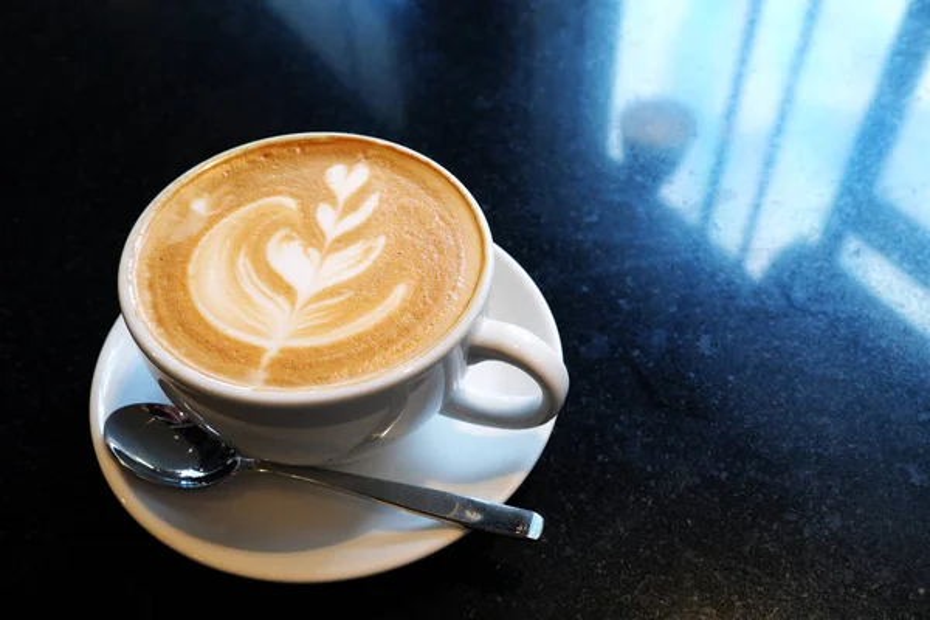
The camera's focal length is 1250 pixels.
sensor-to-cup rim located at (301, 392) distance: 345 mm
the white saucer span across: 130 mm
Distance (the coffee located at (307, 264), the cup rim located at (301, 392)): 57 mm
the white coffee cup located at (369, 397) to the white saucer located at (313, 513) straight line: 54 mm
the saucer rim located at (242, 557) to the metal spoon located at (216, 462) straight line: 37 mm
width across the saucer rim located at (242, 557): 125 mm
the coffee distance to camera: 388 mm
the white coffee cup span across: 121 mm
